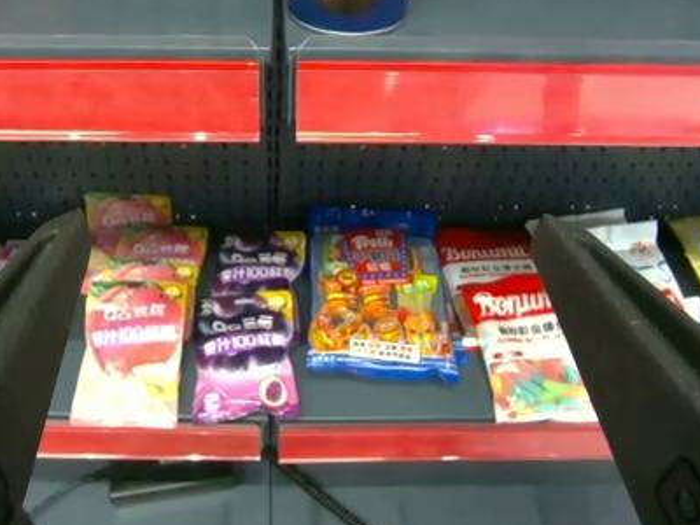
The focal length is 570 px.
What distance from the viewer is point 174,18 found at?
0.945 feet

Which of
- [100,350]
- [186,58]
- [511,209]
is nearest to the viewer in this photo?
[186,58]

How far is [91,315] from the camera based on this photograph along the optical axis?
571 mm

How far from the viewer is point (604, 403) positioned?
4.31 inches

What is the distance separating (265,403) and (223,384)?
0.152 ft

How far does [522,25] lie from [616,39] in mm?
47

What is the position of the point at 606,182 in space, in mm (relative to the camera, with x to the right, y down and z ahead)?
(326, -103, 780)

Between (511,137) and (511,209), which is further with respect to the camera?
(511,209)

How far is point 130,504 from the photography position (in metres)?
0.82

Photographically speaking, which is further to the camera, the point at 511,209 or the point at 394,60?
the point at 511,209

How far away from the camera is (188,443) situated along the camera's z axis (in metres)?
0.53

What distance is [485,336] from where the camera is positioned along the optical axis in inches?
25.24

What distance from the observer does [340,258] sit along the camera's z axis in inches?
26.28

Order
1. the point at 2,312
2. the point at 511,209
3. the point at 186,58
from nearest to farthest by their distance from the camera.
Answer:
the point at 2,312 → the point at 186,58 → the point at 511,209

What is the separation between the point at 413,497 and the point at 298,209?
0.51 m

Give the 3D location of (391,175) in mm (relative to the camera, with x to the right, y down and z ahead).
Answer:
(49, -108, 722)

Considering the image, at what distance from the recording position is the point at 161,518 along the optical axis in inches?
32.40

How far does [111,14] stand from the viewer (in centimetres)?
28.6

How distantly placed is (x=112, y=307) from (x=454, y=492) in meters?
0.64

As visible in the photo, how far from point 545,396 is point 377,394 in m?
0.17

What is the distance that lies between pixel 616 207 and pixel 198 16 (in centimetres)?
68.3

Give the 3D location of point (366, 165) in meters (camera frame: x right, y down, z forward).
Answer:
(0.018, -0.119, 0.706)

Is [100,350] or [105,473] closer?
[100,350]
